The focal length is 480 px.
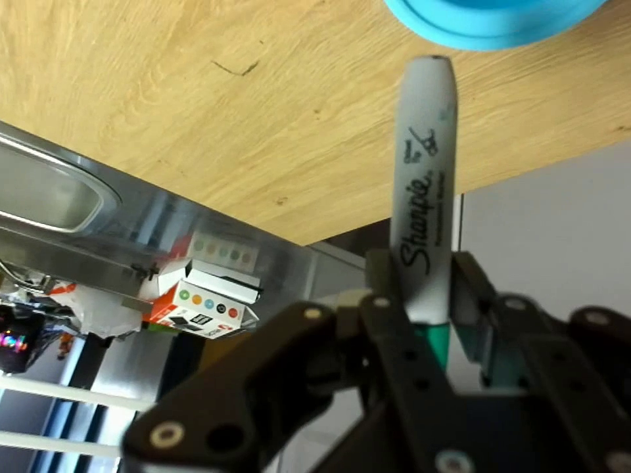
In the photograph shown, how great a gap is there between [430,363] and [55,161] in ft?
2.178

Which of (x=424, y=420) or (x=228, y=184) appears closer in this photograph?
(x=424, y=420)

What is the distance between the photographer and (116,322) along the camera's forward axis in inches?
61.88

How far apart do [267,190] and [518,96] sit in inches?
12.56

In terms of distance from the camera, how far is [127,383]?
8.583 feet

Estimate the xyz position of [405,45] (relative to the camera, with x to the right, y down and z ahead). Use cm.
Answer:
(6.4, -13.6, 34.3)

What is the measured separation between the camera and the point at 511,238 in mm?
671

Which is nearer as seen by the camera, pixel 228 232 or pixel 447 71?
pixel 447 71

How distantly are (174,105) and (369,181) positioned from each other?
8.51 inches

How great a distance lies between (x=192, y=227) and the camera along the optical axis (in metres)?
0.800

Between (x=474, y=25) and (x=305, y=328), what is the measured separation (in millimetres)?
179

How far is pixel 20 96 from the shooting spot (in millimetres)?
495

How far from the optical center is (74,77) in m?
0.450

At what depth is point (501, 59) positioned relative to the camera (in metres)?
0.338

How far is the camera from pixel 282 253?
850 mm

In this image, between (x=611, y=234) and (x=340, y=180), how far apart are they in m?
0.325

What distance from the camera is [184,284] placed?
3.356 feet

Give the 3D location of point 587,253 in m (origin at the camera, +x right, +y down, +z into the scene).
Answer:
(0.332, 0.020, 0.583)

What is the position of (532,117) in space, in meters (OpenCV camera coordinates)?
(0.175, -0.096, 0.387)

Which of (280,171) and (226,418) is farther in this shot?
(280,171)

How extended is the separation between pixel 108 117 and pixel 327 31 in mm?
277

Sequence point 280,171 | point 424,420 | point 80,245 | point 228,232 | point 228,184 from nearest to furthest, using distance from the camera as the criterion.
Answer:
1. point 424,420
2. point 280,171
3. point 228,184
4. point 228,232
5. point 80,245

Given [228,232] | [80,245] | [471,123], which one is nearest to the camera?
[471,123]
